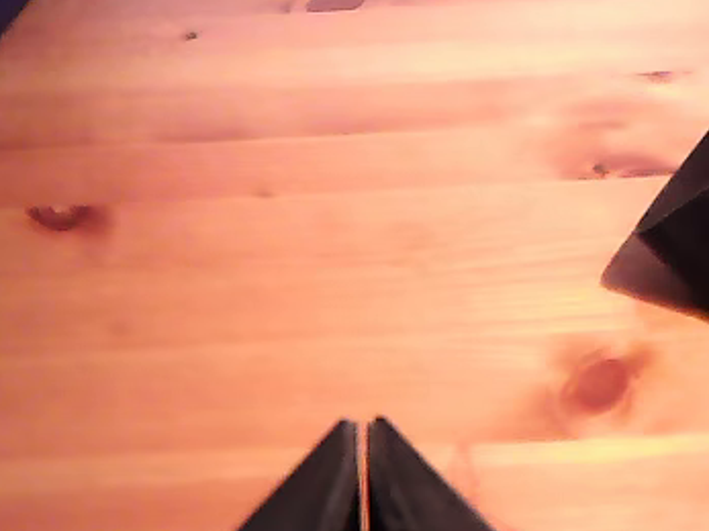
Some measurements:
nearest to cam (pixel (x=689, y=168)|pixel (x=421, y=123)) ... pixel (x=689, y=168)
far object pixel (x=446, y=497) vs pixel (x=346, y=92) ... pixel (x=346, y=92)
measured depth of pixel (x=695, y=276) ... 0.326 m
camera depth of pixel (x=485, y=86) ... 0.463 m
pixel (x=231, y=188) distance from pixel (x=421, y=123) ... 0.099 m
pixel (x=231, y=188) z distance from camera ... 0.401 m
